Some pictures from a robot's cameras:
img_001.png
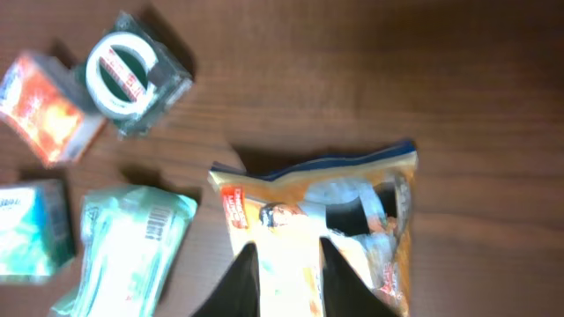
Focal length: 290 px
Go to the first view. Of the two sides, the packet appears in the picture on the left.
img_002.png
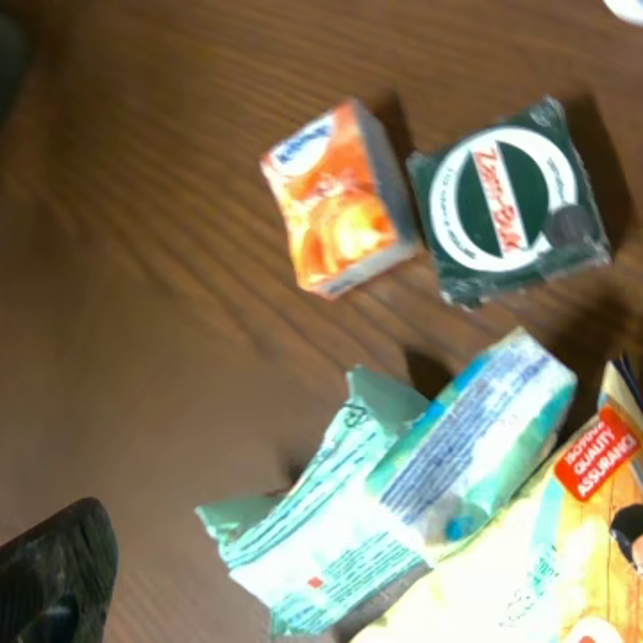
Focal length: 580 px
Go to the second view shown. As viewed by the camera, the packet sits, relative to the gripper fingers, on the right.
